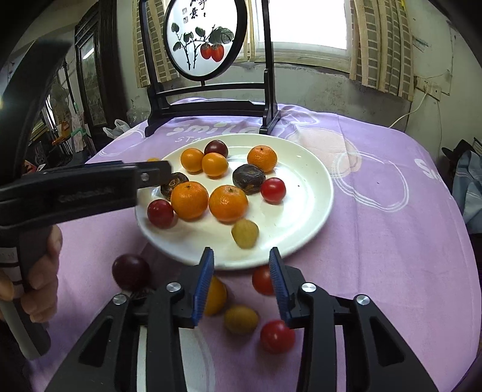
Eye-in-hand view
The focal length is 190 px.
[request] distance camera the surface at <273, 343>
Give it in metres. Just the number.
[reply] 0.110
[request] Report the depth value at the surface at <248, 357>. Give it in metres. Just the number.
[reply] 0.117
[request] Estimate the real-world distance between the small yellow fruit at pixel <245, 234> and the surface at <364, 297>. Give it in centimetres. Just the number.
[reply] 12.7
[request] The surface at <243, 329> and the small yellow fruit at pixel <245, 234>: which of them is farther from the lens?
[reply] small yellow fruit at pixel <245, 234>
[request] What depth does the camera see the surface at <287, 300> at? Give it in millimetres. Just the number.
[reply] 72
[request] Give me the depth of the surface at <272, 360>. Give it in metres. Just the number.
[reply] 0.113
